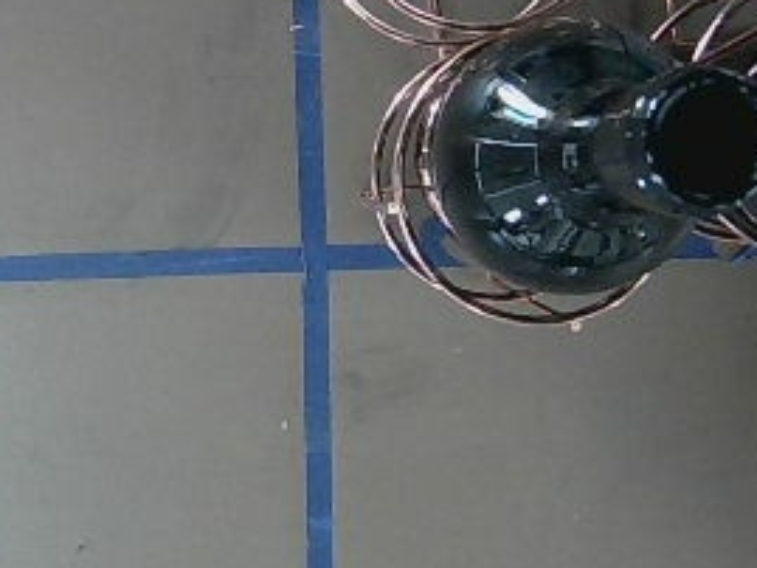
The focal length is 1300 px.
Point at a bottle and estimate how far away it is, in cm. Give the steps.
Location: (541, 215)
Edge pixels: (544, 292), (642, 40)
Size in the image = sqrt((642 - 544)^2 + (292 - 40)^2) = 270 px
Physical size ≈ 6.8 cm
Distance = focal length * physical size / size in the image = 1300 * 6.8 / 270 = 32.7 cm
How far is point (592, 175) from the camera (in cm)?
30.5
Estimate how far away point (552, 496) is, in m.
0.506
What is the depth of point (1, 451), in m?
0.495
